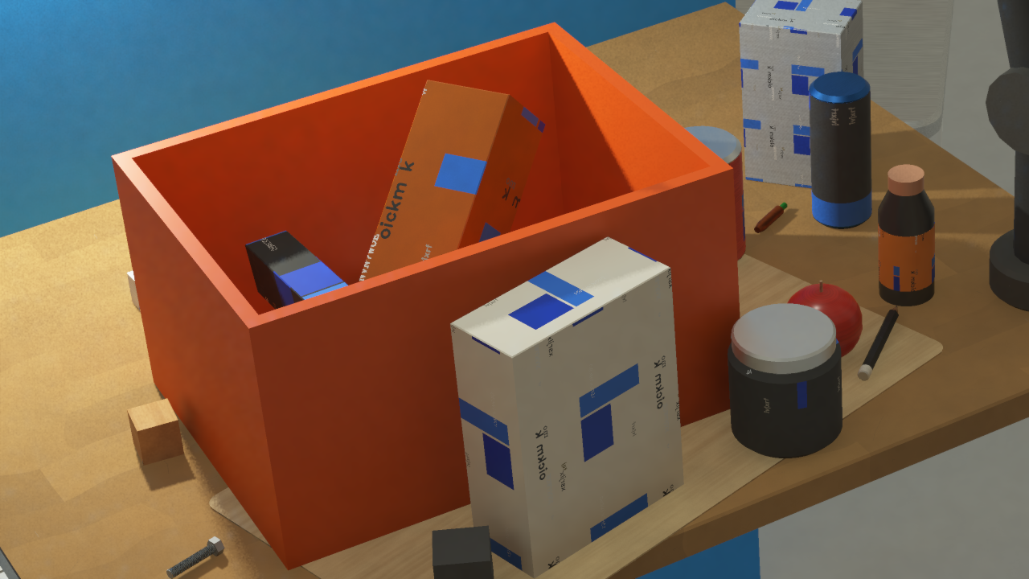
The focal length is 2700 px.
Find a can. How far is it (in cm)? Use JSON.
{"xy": [840, 149], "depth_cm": 234.6}
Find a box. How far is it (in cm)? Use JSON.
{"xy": [570, 404], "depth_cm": 196.5}
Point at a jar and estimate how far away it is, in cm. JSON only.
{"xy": [785, 380], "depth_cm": 206.6}
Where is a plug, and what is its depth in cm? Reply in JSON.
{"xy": [770, 218], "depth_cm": 240.4}
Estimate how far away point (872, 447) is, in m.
2.116
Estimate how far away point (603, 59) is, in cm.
270.5
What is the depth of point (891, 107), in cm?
332.2
